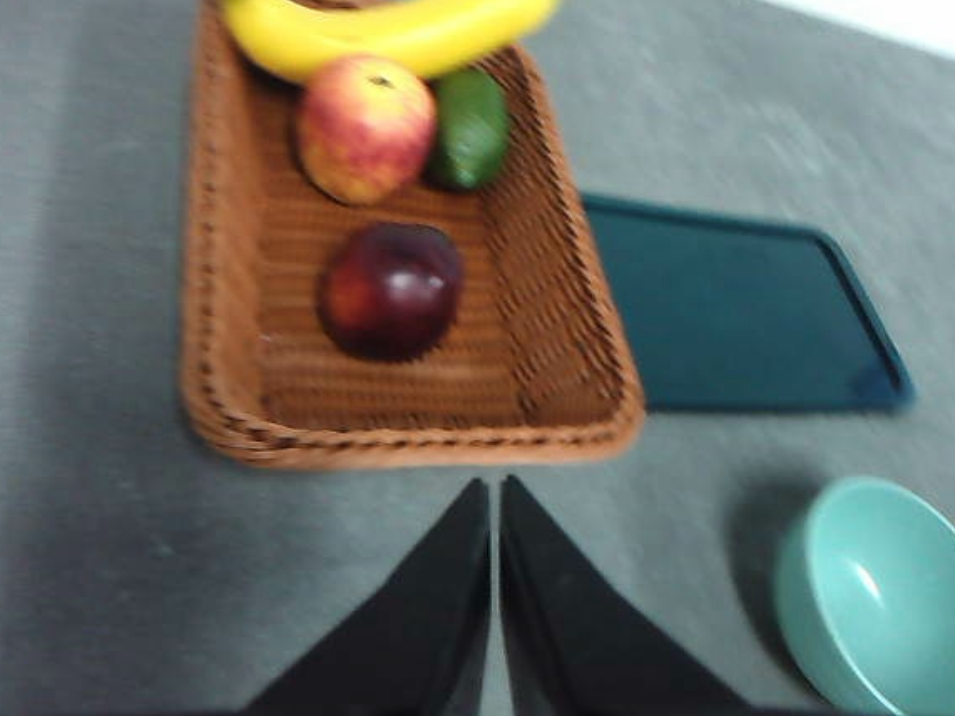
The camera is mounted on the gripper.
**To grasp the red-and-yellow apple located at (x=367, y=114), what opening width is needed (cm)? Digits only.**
6.7

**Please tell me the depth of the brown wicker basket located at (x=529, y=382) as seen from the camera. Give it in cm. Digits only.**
38.7

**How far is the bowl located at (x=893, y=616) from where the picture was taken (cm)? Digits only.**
40.3

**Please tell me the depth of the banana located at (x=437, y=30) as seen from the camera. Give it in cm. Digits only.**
41.5

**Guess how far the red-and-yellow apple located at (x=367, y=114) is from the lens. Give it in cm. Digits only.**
36.7

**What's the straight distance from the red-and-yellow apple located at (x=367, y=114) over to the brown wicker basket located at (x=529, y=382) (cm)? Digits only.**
15.5

